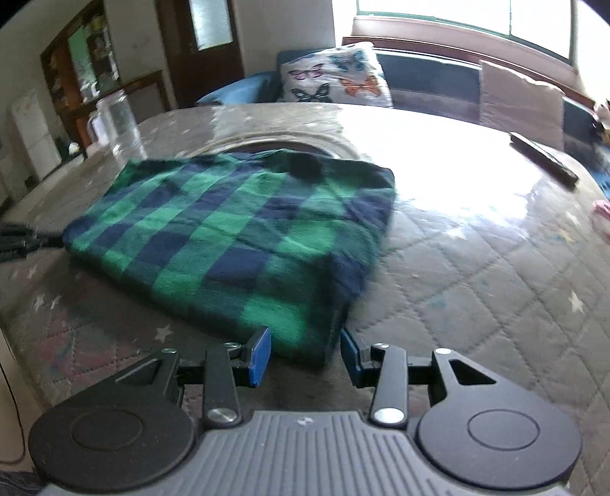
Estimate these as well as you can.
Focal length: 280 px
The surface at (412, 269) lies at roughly 21.9 cm from the camera.
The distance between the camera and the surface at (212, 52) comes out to 202.3 cm.
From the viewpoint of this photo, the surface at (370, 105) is 138.4 cm away.
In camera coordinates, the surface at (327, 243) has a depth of 20.7 cm.
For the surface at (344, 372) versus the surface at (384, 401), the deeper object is the surface at (344, 372).
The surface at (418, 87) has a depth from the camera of 143.9 cm.
